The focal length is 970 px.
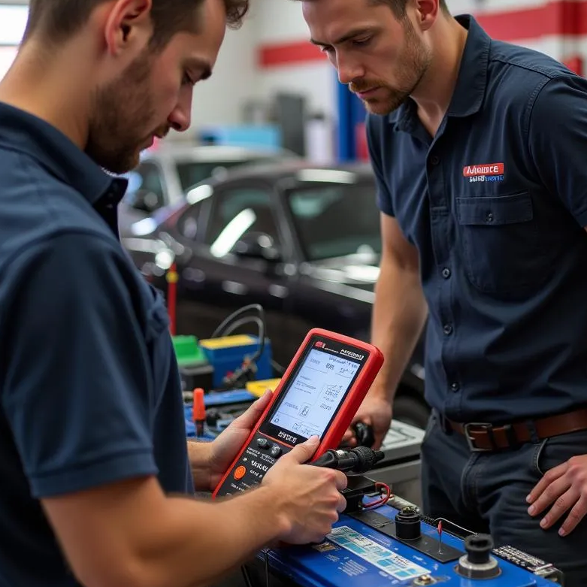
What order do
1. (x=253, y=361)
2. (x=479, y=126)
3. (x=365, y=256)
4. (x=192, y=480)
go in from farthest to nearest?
(x=365, y=256) > (x=253, y=361) > (x=479, y=126) > (x=192, y=480)

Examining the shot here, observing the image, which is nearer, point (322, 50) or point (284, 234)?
point (322, 50)

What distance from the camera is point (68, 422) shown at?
39.9 inches

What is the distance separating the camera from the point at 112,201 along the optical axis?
3.93ft

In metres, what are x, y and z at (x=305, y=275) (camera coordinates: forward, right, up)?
(4.42, 0.05, 0.08)

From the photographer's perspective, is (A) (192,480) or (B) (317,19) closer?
(A) (192,480)

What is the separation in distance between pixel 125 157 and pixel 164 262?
3.96m

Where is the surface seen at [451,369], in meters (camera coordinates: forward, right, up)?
(2.00, 0.32, -0.15)

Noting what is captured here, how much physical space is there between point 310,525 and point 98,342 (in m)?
0.52

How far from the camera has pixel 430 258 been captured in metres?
2.10

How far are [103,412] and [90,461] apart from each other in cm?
5

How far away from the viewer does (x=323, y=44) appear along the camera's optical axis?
1.99m

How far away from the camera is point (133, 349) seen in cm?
108

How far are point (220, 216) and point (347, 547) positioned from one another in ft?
12.0

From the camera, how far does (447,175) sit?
201 cm

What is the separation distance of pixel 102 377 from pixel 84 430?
0.19 feet

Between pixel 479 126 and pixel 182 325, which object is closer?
pixel 479 126

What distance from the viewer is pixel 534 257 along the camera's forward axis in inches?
73.3

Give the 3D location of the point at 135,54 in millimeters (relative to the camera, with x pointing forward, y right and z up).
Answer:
(1133, -186, 282)

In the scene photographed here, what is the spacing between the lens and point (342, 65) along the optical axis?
1959 mm

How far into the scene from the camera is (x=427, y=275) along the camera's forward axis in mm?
2106

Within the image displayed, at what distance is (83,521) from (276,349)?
3.36m

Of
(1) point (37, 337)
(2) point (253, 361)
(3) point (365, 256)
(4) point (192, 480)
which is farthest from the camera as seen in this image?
(3) point (365, 256)
